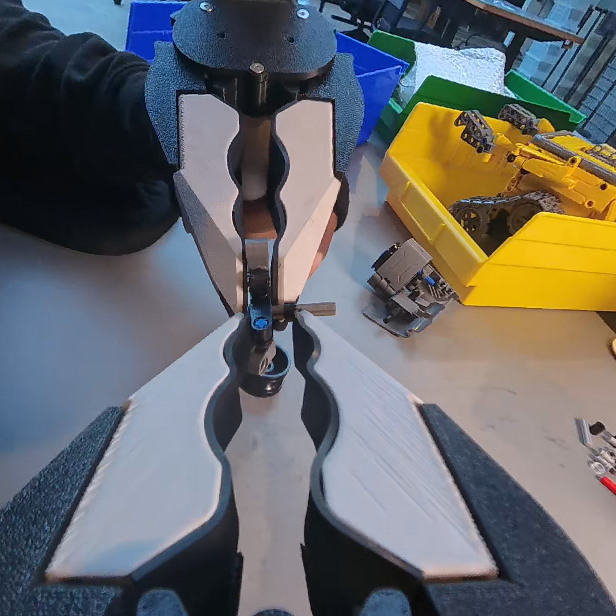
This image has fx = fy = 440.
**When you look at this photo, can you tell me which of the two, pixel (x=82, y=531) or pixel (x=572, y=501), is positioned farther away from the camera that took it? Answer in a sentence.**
Measured from the camera, the farther of pixel (x=82, y=531) and pixel (x=572, y=501) is pixel (x=572, y=501).

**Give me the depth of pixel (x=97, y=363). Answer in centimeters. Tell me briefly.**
From the lens, pixel (x=97, y=363) is about 24.8 cm away.

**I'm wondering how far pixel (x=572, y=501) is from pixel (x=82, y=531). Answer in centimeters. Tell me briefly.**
Between pixel (x=82, y=531) and pixel (x=572, y=501), the distance is 30.8 cm.

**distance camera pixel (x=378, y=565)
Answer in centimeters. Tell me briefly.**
The scene depth at pixel (x=378, y=565) is 6.2 cm.

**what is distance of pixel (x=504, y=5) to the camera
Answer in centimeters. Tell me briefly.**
Pixel (x=504, y=5) lies at roughly 330.3 cm from the camera.

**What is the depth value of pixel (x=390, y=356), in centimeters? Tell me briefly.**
The camera is separated from pixel (x=390, y=356) by 33.4 cm.

